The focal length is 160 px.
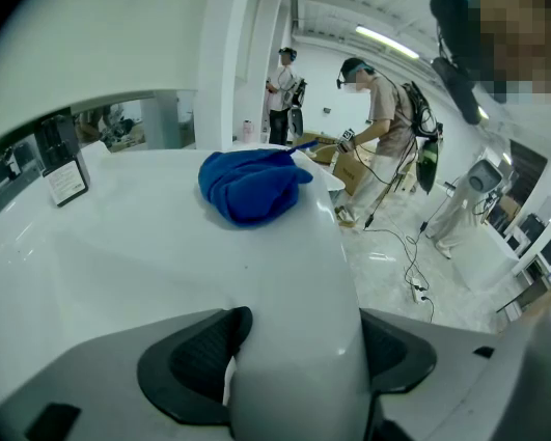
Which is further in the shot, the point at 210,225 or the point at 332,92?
the point at 332,92

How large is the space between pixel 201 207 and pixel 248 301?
11.0 centimetres

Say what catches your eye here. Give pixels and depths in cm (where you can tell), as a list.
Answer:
- white countertop (144, 251)
- blue cloth (255, 184): 12.1 cm

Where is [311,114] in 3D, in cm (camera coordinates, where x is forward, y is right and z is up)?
(314.0, 75.8, 239.6)

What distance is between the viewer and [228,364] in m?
0.065

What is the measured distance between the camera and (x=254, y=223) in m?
0.137

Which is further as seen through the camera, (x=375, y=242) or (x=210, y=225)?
(x=375, y=242)

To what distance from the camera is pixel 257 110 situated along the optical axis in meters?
1.703

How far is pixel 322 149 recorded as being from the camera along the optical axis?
113.84 inches

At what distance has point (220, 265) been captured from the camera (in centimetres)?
11.1

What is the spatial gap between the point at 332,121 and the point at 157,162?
389.5 cm

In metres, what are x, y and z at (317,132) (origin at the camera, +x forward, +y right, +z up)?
(2.953, 0.811, 1.829)

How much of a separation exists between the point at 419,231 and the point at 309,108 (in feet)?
10.654

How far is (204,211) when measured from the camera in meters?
0.153

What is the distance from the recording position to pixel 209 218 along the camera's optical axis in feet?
0.480

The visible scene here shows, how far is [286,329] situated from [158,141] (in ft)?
4.869

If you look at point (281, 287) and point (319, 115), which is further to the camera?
point (319, 115)

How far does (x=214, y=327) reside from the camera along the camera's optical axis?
2.39 inches
